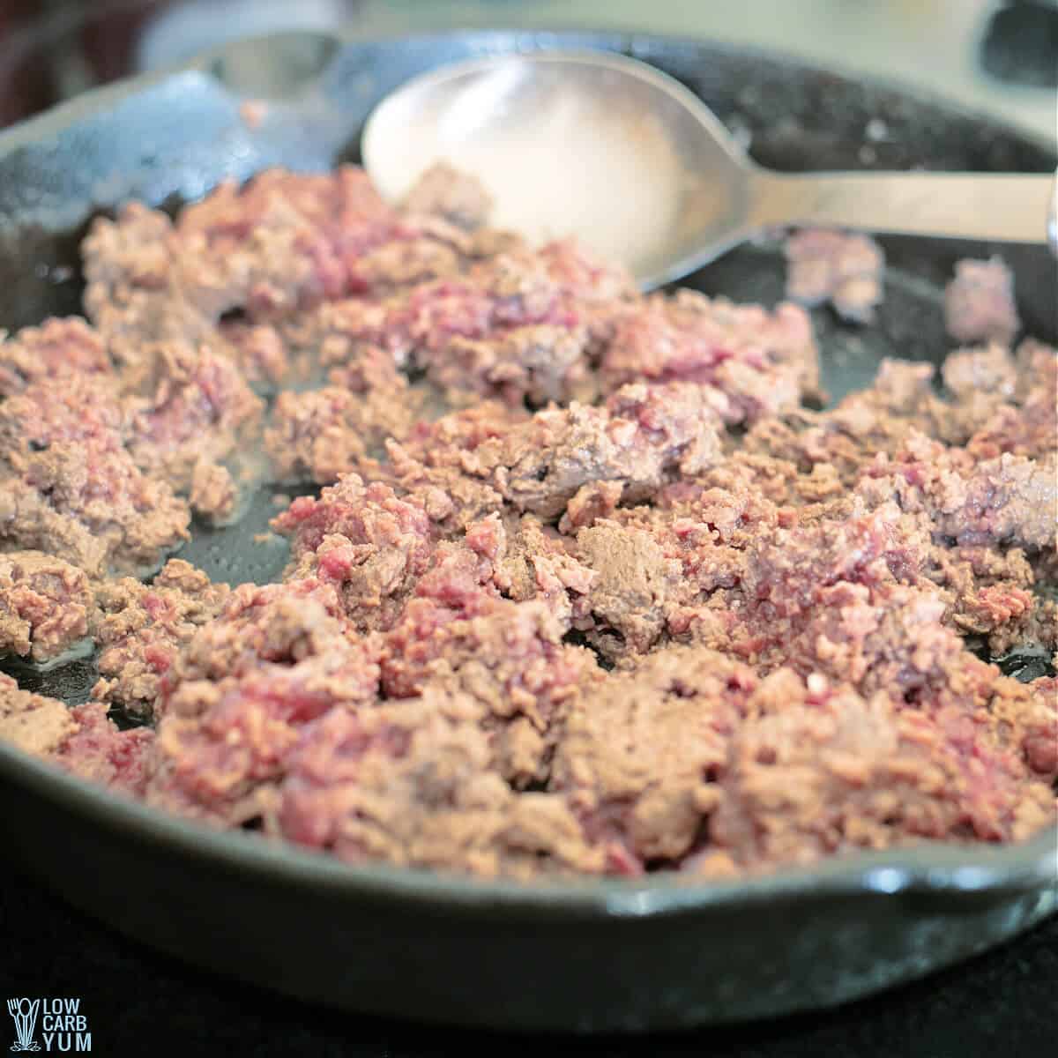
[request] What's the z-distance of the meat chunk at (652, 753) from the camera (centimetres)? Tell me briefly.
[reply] In this image, the depth of the meat chunk at (652, 753) is roughly 33.0 centimetres.
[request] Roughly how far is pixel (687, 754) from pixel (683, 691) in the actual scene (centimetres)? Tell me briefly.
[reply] The direct distance between pixel (687, 754) and pixel (683, 691) works out to 2.3 centimetres.
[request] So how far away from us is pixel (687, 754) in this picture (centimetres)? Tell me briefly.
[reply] The range from the camera to pixel (687, 754) is 32.9 centimetres.
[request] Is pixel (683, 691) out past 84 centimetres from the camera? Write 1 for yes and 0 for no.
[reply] 0
